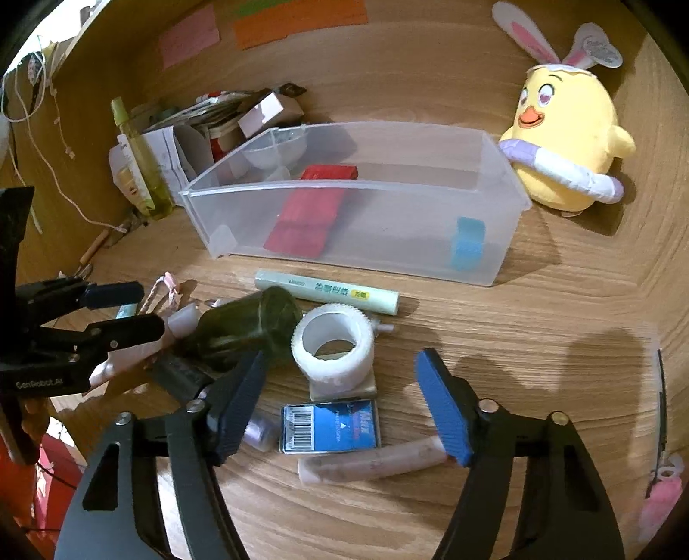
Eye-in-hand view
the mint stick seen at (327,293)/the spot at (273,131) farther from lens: the spot at (273,131)
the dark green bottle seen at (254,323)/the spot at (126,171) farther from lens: the spot at (126,171)
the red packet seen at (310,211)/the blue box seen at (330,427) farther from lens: the red packet
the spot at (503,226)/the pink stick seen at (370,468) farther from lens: the spot at (503,226)
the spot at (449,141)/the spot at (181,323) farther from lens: the spot at (449,141)
